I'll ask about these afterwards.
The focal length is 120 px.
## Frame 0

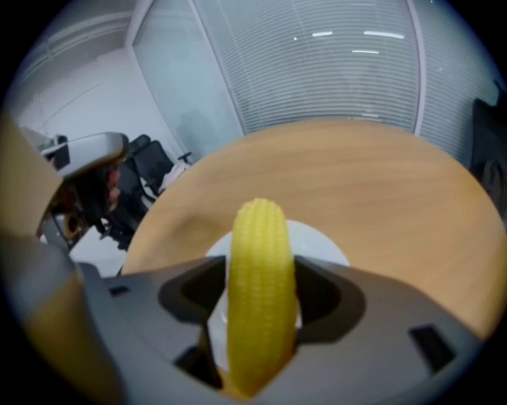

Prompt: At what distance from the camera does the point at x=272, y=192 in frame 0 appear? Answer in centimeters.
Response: 18.9 cm

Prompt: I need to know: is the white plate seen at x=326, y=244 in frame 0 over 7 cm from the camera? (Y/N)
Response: Y

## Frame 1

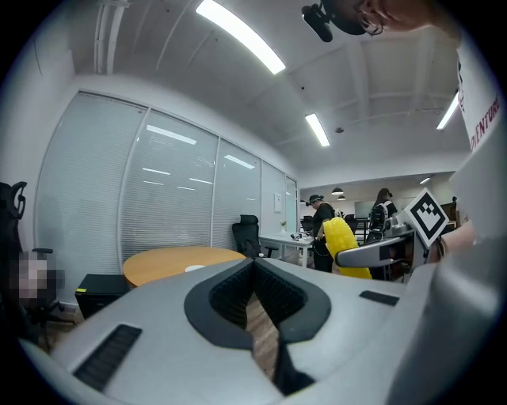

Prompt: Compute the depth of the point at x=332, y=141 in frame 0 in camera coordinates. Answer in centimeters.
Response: 27.3 cm

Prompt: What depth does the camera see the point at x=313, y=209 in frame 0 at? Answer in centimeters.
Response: 14.2 cm

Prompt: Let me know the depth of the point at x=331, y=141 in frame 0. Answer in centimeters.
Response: 27.5 cm

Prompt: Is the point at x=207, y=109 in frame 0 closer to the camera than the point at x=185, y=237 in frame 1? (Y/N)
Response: Y

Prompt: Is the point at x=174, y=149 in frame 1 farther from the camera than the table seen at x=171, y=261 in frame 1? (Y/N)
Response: Y

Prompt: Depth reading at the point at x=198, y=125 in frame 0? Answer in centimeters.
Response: 99.1 cm

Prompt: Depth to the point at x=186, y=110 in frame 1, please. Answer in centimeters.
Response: 132.5 cm

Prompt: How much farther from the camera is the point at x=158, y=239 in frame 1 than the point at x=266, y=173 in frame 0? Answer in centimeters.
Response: 83.1 cm

